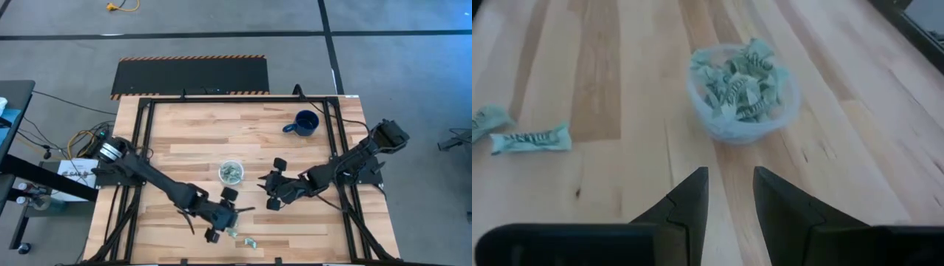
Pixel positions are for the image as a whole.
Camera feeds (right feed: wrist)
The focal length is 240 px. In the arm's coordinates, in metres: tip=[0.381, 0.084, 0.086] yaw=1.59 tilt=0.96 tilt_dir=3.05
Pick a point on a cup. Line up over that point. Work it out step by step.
Cup: pixel (741, 93)
Spot straight below the gripper: (701, 228)
Gap right in the image: about 0.024 m
Gap up in the image: about 0.093 m
Image right, in the arm's axes = (cos(yaw), sin(yaw)) = (cos(1.59), sin(1.59)) = (-0.019, 1.000)
Image up, in the arm's axes = (-sin(yaw), cos(yaw)) = (-1.000, -0.019)
Move = gap right * image right + gap up * image up = 0.024 * (-0.019, 1.000) + 0.093 * (-1.000, -0.019) = (-0.093, 0.022) m
Goal = tip + move = (0.381, 0.084) + (-0.093, 0.022) = (0.288, 0.106) m
Distance to move = sqrt((-0.093)^2 + 0.022^2) = 0.096 m
Lined up to begin with (within 0.02 m)? 0.096 >= 0.02, so no
